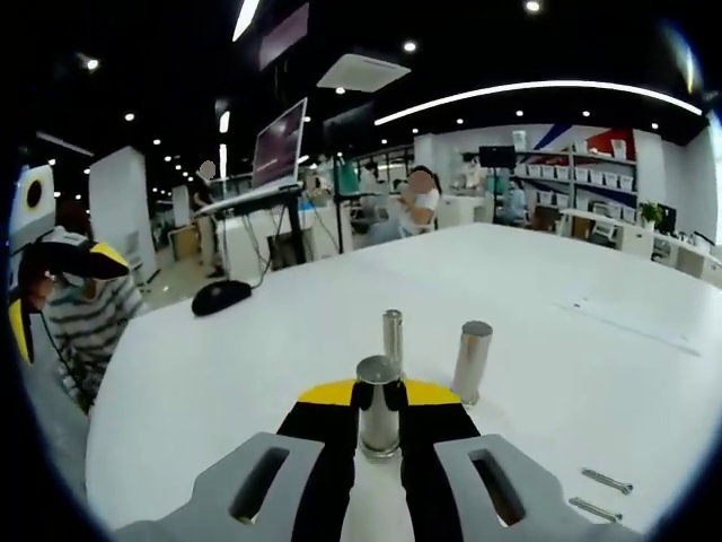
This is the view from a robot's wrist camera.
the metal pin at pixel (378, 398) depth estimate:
0.3 ft.
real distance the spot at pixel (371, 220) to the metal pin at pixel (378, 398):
9.5 ft.
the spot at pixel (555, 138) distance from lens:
11.3 ft.
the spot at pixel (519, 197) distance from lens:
11.8 ft.
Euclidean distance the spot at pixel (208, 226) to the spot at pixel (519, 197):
16.9 ft.
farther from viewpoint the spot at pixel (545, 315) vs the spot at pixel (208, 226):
The spot at pixel (208, 226).
